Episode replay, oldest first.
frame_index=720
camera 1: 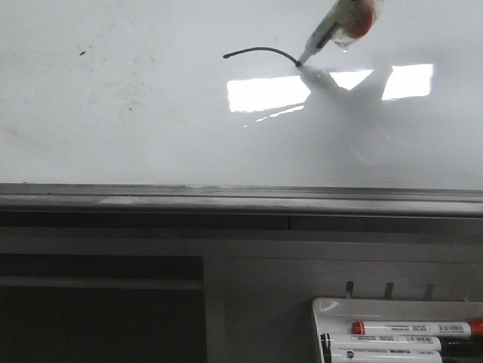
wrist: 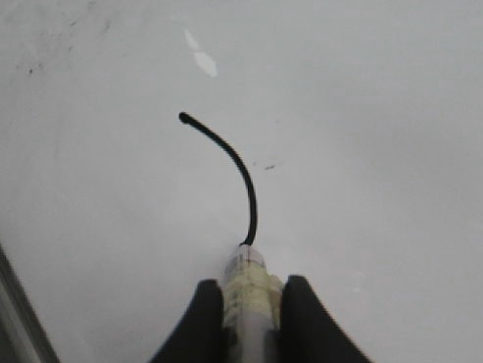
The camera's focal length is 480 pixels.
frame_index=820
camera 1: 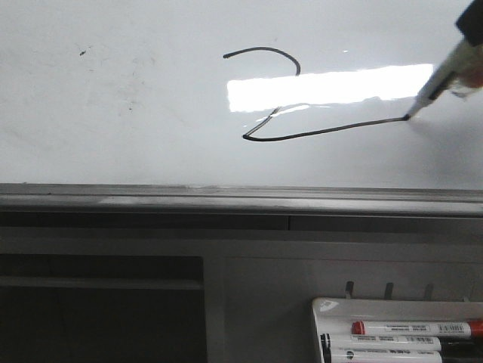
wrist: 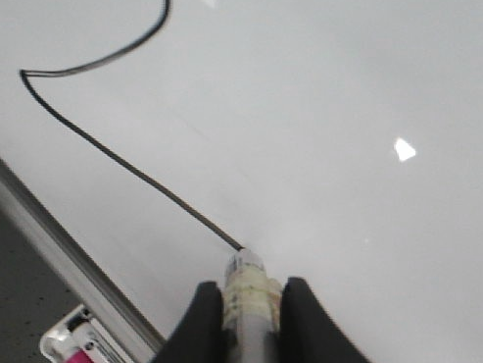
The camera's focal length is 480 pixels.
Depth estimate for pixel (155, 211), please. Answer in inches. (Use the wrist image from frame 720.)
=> It's about 8.4 inches away.
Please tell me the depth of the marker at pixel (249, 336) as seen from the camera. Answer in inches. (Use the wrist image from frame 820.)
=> Somewhere near 3.7 inches.
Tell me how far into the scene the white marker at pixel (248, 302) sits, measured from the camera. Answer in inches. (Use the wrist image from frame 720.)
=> Roughly 3.7 inches.
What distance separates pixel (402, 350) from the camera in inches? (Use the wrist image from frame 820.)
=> Roughly 7.6 inches from the viewpoint.
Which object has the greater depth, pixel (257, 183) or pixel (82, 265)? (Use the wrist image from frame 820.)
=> I think pixel (82, 265).
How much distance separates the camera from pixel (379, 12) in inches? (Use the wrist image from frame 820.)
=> It's 6.8 inches away.
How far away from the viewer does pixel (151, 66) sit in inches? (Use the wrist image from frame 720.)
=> The depth is 9.1 inches.
